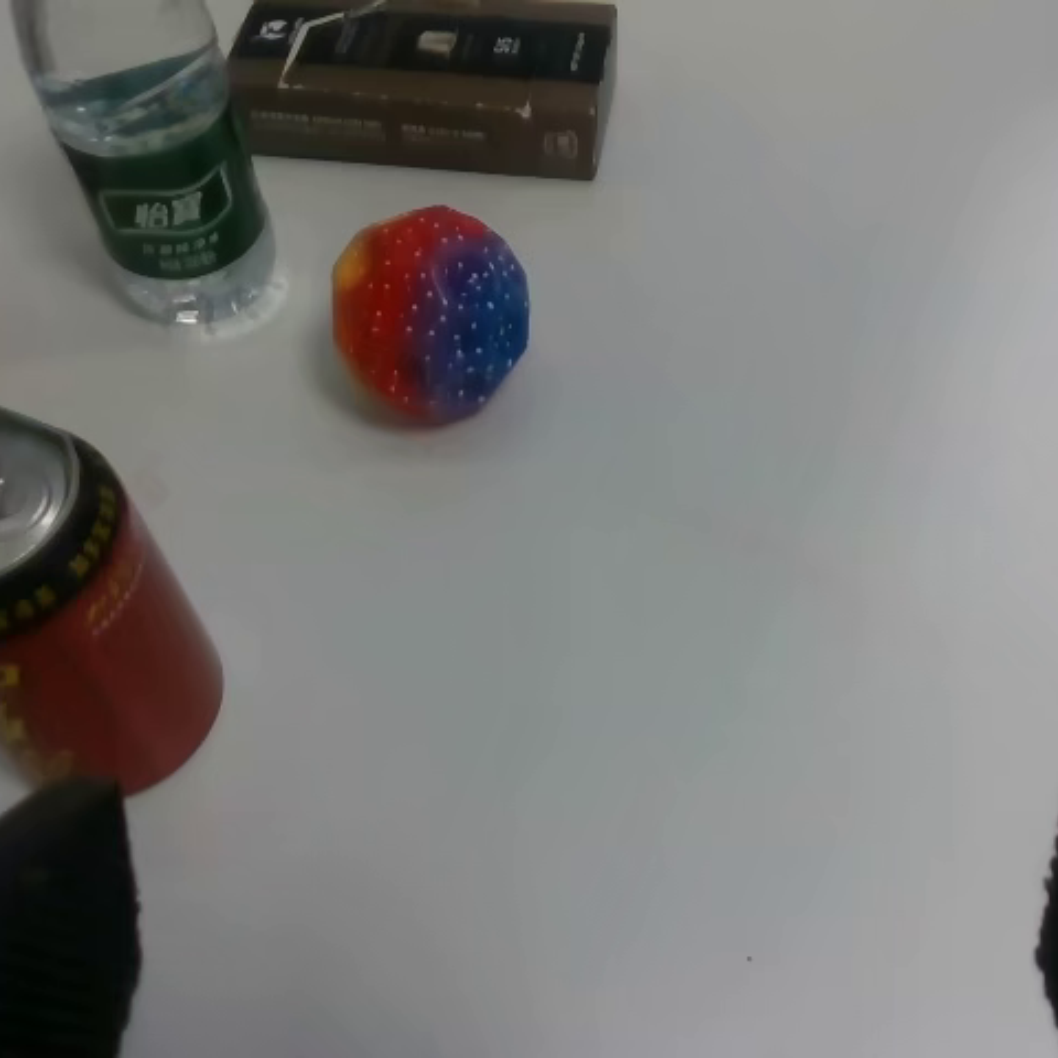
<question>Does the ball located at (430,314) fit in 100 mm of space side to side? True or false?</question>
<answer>true</answer>
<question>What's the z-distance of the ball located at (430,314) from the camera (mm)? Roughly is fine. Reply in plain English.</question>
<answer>Seen from the camera, the ball located at (430,314) lies at a depth of 421 mm.</answer>
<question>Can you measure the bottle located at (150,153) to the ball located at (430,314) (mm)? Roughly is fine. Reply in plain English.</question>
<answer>From the bottle located at (150,153) to the ball located at (430,314) it is 107 mm.</answer>
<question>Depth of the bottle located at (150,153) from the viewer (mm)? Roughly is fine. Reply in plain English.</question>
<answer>Seen from the camera, the bottle located at (150,153) lies at a depth of 433 mm.</answer>
